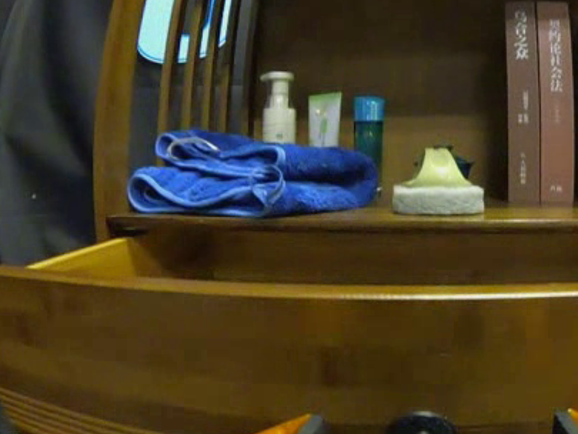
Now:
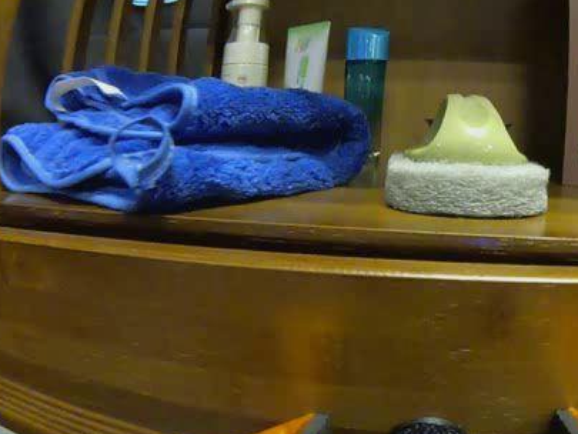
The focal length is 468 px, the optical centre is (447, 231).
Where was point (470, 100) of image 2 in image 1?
[438, 151]
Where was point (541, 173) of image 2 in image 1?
[478, 191]
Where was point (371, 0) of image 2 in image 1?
[364, 68]
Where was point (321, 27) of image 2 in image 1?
[335, 96]
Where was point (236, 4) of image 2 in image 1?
[269, 77]
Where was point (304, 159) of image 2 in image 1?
[341, 190]
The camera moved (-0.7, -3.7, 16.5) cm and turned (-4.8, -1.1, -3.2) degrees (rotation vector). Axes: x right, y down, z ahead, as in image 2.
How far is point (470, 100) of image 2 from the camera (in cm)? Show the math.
Same point in image 1: (438, 151)
Lens distortion: too large to triangulate
Estimated depth ~ 21.4 cm
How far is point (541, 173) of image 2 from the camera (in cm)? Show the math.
Same point in image 1: (478, 191)
Lens distortion: too large to triangulate
Estimated depth ~ 20.0 cm
